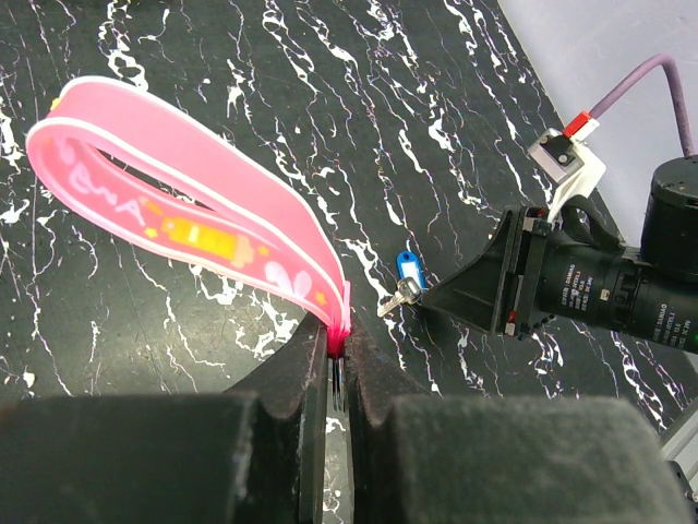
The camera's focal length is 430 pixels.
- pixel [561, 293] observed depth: 30.0 cm.
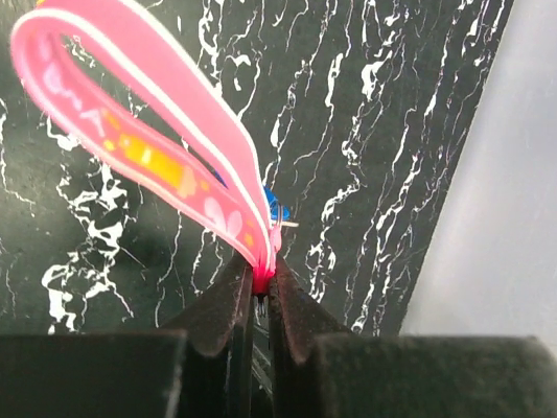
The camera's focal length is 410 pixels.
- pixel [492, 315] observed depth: 62.6 cm.
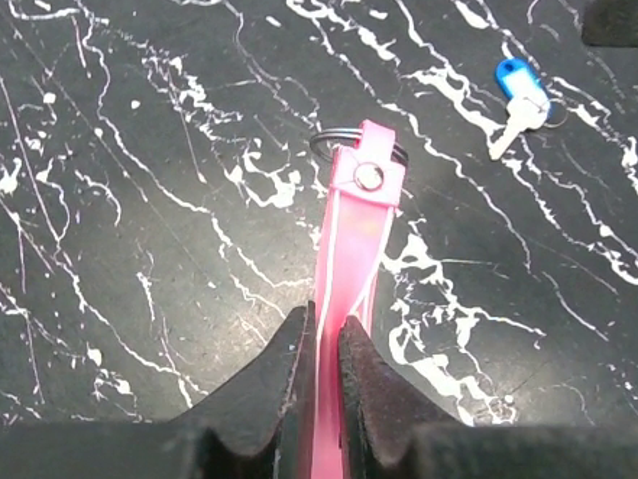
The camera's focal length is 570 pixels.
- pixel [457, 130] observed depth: 35.5 cm.
